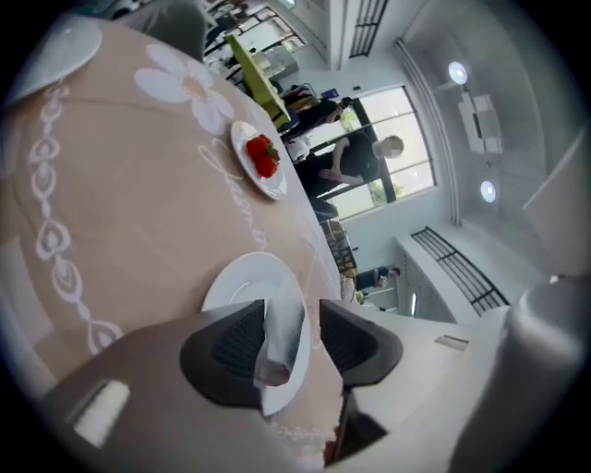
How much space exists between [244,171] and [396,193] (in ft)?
15.998

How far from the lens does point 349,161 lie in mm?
1113

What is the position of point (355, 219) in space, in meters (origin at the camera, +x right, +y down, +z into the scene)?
(1.873, -0.434, 4.105)

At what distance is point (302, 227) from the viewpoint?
307 mm

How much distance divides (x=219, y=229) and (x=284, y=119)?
5.907ft

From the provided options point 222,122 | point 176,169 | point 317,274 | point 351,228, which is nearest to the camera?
point 176,169

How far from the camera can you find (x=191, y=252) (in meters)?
0.081

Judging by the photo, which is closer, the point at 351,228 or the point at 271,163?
the point at 271,163

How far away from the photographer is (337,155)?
1093 mm

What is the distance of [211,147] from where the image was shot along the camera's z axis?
0.407 feet

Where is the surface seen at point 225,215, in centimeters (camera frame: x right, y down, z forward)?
(-6.4, -1.6, 12.1)

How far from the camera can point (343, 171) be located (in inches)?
45.49

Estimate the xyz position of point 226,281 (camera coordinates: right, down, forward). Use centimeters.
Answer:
(-4.9, 3.4, 9.0)

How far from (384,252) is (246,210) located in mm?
5156

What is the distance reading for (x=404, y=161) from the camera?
319.5 centimetres

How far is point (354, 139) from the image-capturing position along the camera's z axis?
1.051m

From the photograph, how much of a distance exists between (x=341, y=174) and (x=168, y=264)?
1289 millimetres

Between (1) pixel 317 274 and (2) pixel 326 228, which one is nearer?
(1) pixel 317 274

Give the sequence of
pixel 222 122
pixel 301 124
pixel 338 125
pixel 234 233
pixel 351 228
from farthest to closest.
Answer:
1. pixel 351 228
2. pixel 338 125
3. pixel 301 124
4. pixel 222 122
5. pixel 234 233

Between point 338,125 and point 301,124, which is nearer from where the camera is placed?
point 301,124

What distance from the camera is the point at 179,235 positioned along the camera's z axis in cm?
7.6

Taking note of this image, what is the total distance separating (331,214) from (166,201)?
2.749 feet

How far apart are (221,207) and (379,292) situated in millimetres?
5351
